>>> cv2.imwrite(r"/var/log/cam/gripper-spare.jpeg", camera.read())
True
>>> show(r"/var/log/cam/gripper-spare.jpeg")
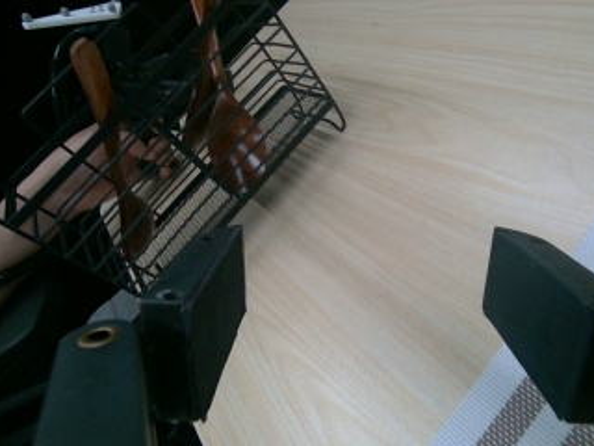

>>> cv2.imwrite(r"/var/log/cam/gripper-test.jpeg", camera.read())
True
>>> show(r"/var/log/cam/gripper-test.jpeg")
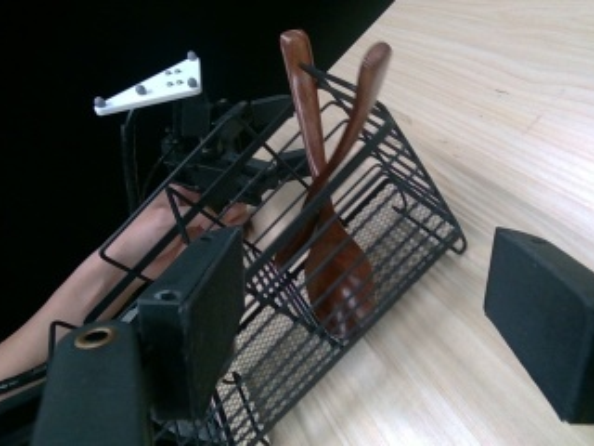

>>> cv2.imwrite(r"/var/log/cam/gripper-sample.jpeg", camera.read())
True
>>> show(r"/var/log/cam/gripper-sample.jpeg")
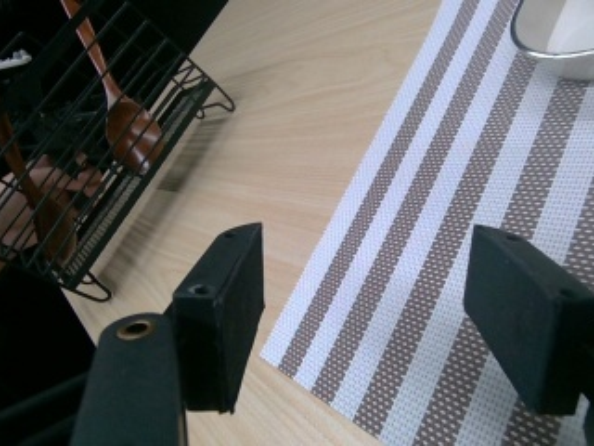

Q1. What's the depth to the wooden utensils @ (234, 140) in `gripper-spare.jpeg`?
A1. 29.1 cm.

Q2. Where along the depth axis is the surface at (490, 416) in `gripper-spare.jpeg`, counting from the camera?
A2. 16.1 cm.

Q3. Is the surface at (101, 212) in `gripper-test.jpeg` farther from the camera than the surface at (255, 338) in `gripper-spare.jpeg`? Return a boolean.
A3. True

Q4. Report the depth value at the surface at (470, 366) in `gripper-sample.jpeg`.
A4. 11.7 cm.

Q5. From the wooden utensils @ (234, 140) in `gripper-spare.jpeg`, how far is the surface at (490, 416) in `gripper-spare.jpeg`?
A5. 22.7 cm.

